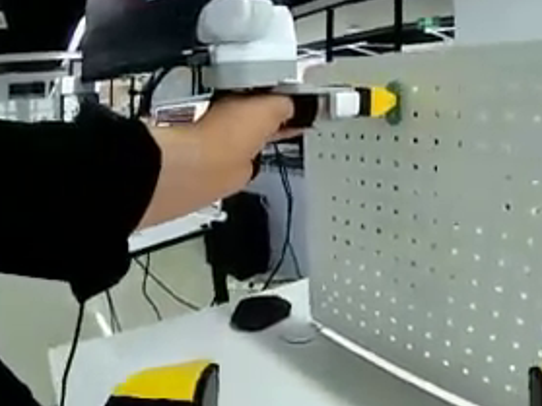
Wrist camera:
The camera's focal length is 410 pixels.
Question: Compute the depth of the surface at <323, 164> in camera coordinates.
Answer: 513 millimetres

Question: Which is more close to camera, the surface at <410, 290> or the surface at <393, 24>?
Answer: the surface at <410, 290>

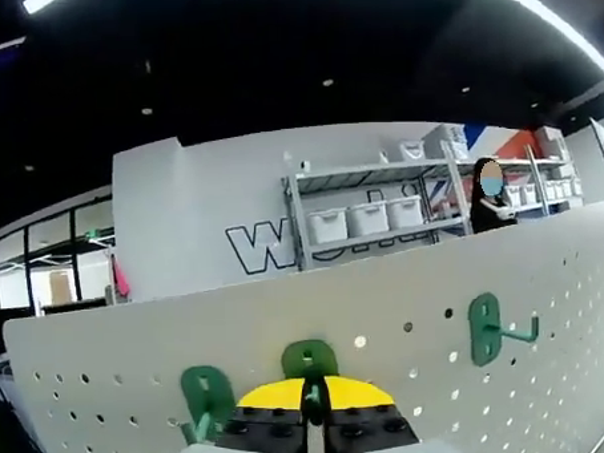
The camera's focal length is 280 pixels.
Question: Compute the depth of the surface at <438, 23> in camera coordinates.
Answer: 1699 millimetres

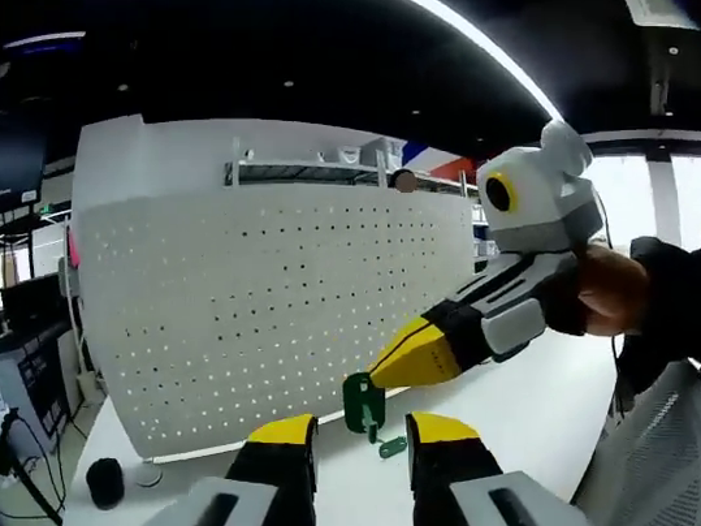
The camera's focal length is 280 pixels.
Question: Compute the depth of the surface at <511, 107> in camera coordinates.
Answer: 2901 millimetres

